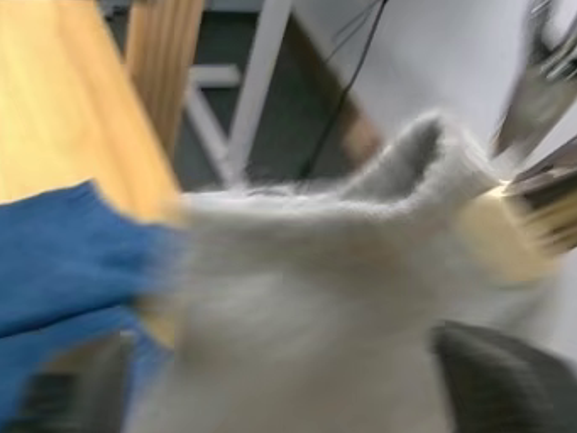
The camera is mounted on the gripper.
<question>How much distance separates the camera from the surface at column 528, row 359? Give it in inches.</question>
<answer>It's 3.3 inches away.</answer>
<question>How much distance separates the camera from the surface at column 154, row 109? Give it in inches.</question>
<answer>It's 20.1 inches away.</answer>
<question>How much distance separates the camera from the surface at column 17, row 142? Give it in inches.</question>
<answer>It's 15.2 inches away.</answer>
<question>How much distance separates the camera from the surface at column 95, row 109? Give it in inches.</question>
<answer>It's 16.9 inches away.</answer>
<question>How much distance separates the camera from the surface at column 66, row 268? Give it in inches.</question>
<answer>It's 12.8 inches away.</answer>
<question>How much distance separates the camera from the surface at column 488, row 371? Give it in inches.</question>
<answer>It's 3.3 inches away.</answer>
